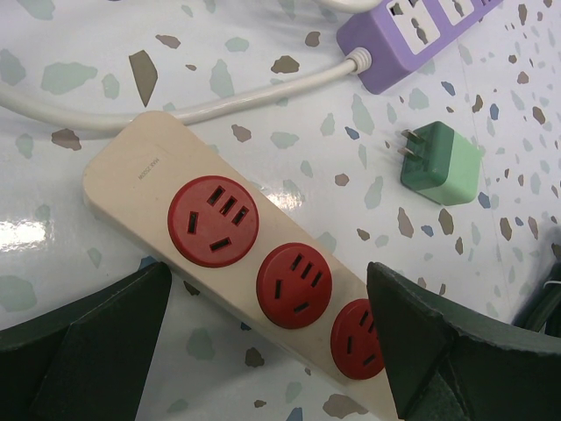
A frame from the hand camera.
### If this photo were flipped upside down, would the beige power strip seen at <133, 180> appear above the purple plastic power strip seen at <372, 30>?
Yes.

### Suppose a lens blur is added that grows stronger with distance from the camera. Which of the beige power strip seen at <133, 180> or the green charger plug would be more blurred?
The green charger plug.

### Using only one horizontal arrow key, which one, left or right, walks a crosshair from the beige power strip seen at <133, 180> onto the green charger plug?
Right.

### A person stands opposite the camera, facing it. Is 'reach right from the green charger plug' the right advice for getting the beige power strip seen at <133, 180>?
Yes.

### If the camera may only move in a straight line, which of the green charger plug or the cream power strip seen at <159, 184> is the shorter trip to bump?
The cream power strip.

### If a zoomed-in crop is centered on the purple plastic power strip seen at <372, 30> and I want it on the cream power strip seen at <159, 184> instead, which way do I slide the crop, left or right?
Left.

